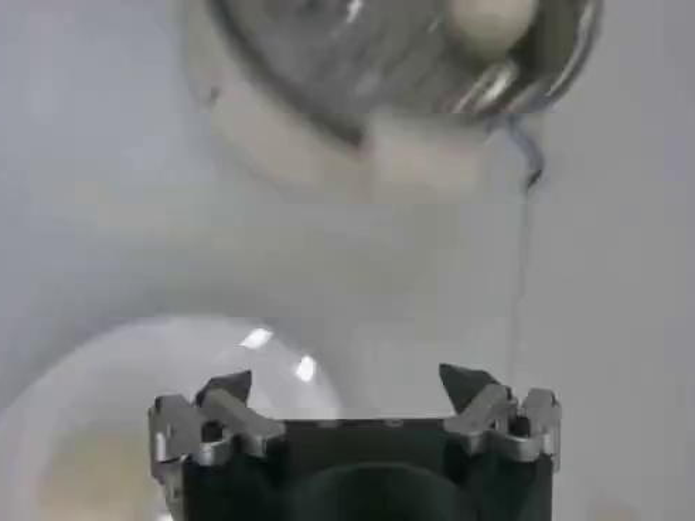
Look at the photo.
**Question:** At what distance from the camera does the plate near <128, 382> appear?
1: 0.703 m
2: 0.374 m
**Answer:** 2: 0.374 m

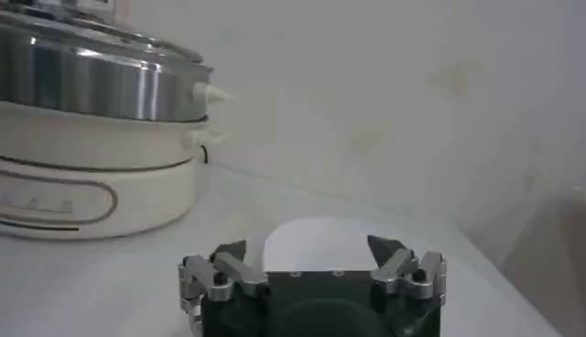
**Question:** At what distance from the camera does the plate near <311, 240> appear?
1: 0.295 m
2: 0.456 m
**Answer:** 2: 0.456 m

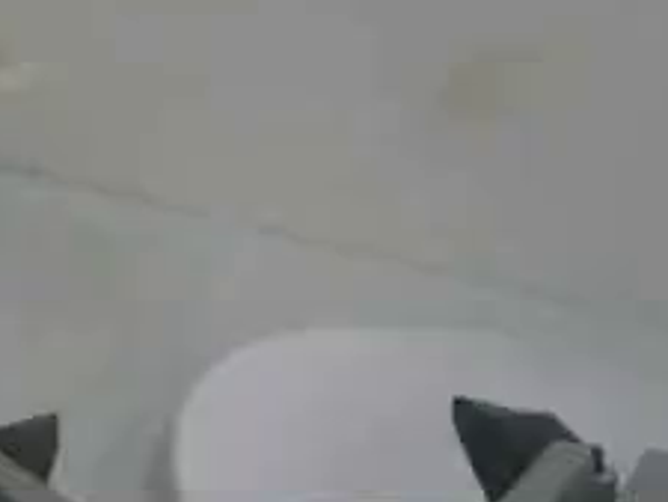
**Question:** At what distance from the camera does the white plate near <360, 420> appear?
1: 0.296 m
2: 0.457 m
**Answer:** 2: 0.457 m

